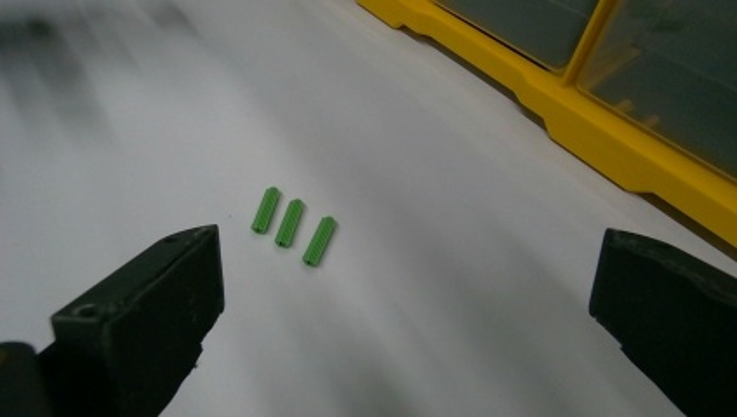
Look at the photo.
(1) Would you say point x=650, y=35 is behind point x=664, y=322, depth-wise, from the camera's view?
Solution: Yes
(2) Say whether point x=470, y=185 sits closer to the lens than point x=266, y=390 does.
Solution: No
(3) At what distance from the camera does point x=19, y=65 appear?
Solution: 264 mm
(4) What's the 3D distance point x=650, y=35 to point x=470, y=185?
Solution: 98 mm
(5) Give the depth of point x=647, y=21 relative to the camera.
Solution: 158 mm
